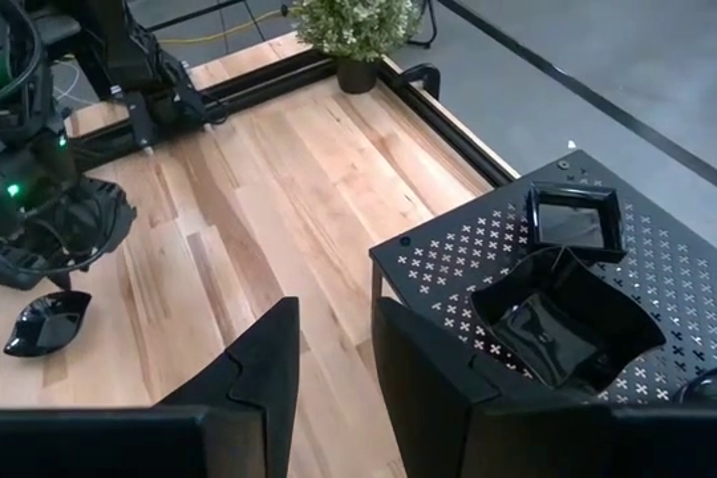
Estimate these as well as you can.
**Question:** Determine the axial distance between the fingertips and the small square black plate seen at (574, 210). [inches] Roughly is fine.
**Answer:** Roughly 9 inches.

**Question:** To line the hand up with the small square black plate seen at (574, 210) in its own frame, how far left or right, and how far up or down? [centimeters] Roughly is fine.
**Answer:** Move the gripper 21 centimeters to the right and 4 centimeters down.

